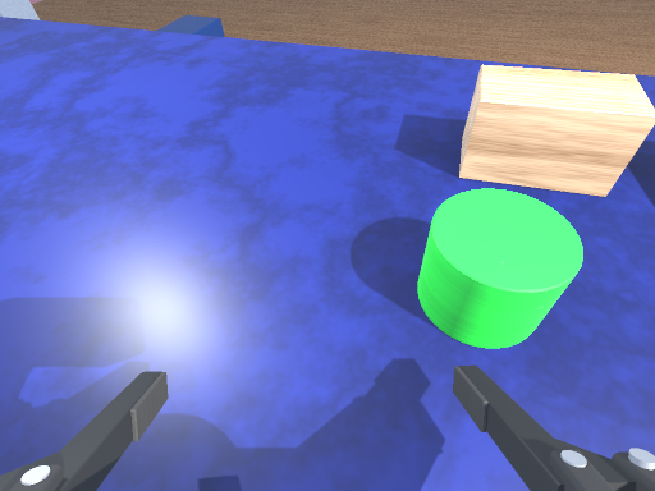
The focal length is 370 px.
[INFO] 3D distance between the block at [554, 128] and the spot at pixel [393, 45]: 2.73 m
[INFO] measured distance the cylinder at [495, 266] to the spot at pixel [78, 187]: 0.25 m
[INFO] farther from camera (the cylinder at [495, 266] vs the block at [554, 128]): the block
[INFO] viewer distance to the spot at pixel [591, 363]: 0.15 m
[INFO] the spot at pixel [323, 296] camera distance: 0.17 m
